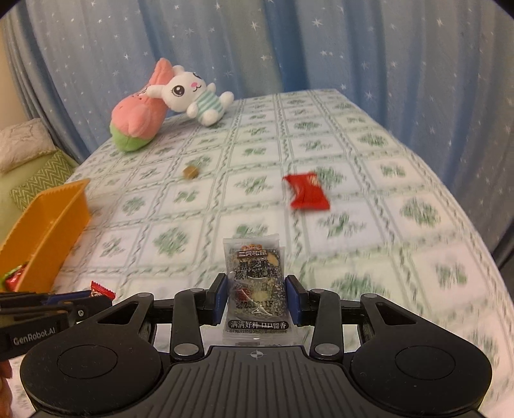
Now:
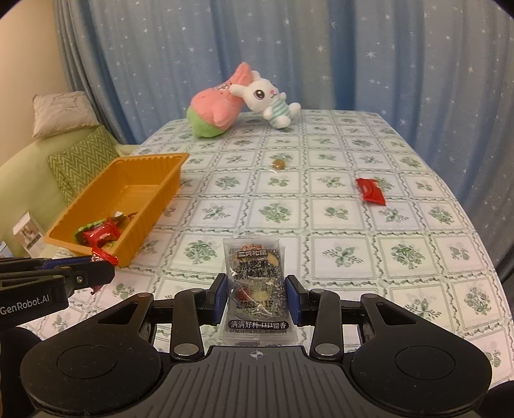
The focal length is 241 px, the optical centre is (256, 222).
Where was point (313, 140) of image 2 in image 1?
[243, 133]
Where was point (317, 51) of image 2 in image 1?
[251, 29]
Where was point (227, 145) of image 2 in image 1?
[148, 156]
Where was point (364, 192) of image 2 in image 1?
[296, 194]
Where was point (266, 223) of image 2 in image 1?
[156, 258]
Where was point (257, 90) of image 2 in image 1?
[175, 86]
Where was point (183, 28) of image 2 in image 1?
[116, 36]
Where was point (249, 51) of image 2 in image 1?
[182, 46]
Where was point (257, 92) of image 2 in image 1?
[175, 89]
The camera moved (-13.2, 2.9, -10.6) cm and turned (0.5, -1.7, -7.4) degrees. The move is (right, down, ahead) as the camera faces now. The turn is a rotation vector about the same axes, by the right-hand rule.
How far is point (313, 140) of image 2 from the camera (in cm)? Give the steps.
Match in image 1: (243, 133)
Lens distortion: too large to triangulate
Estimated depth ≈ 57.2 cm
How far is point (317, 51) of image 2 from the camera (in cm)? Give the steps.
Match in image 1: (251, 29)
Lens distortion: too large to triangulate
Estimated depth ≈ 63.3 cm
